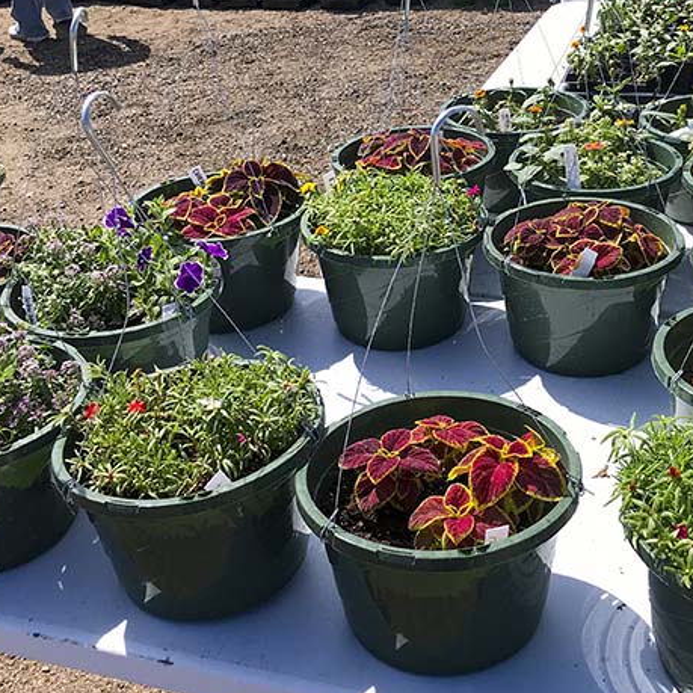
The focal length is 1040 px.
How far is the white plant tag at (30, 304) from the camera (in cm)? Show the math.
Endpoints: (24, 283), (33, 324)
Physical span ≈ 7.6 cm
Span in pixels = √((33 - 24)² + (324 - 283)²) = 42 px
Depth = focal length · physical span / span in pixels = 1040 · 7.6 / 42 = 188.2 cm
